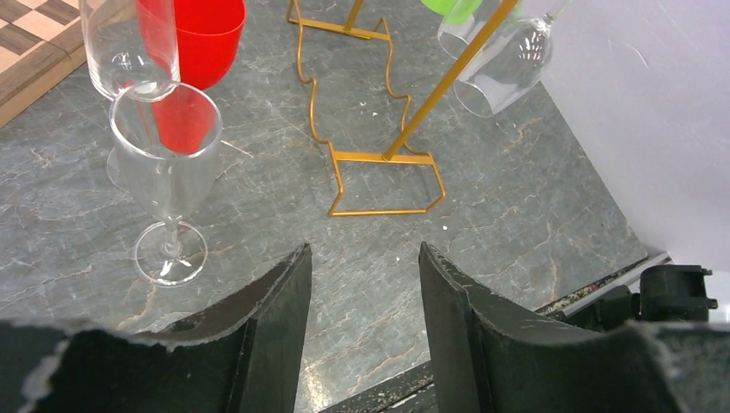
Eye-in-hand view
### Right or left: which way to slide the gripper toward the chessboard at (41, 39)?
Left

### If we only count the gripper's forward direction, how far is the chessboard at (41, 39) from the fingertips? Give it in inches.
About 11.6in

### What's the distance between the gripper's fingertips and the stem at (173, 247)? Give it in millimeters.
About 278mm

